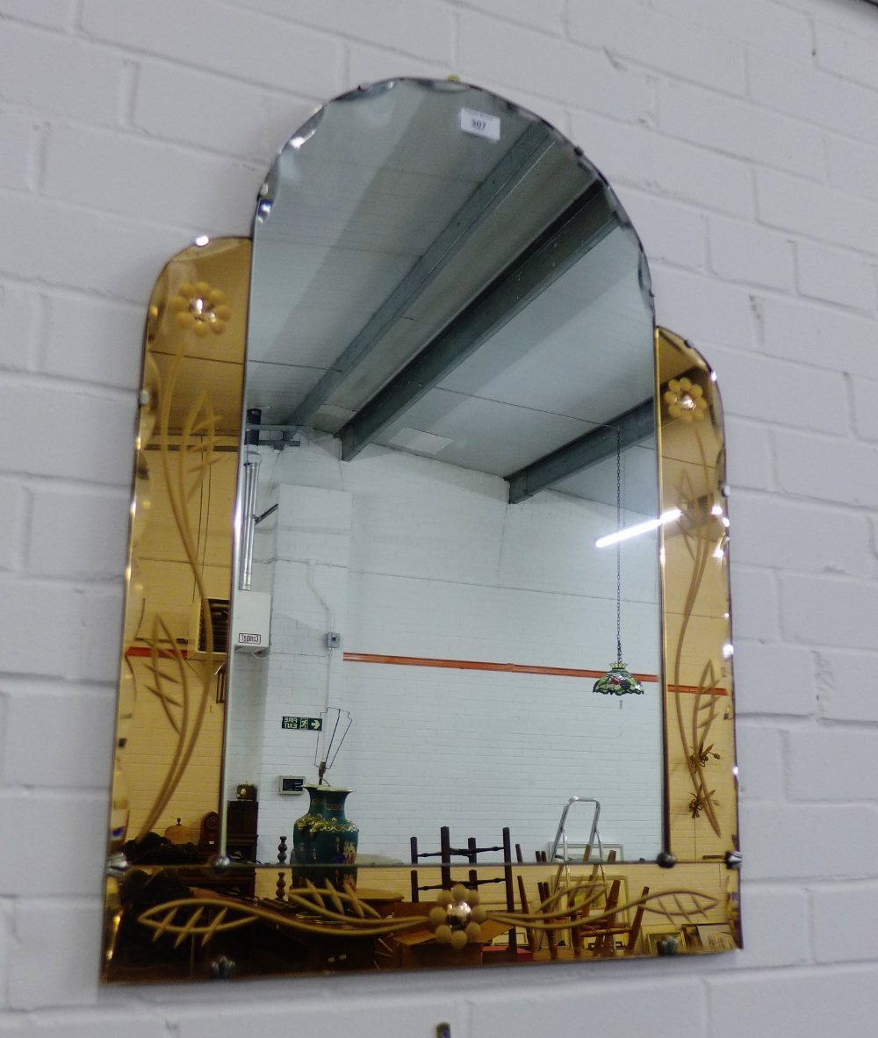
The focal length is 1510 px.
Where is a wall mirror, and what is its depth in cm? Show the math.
Position in the image: (421, 572)
Edges: (409, 964), (434, 86)
Span in the image = √((434 - 409)² + (964 - 86)²) = 878 px
Real span ≈ 68.0 cm
Depth = focal length × real span / span in the image = 1510 × 68.0 / 878 = 116.9 cm
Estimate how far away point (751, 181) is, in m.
1.39
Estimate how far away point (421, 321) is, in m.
1.21
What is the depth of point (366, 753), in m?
1.11
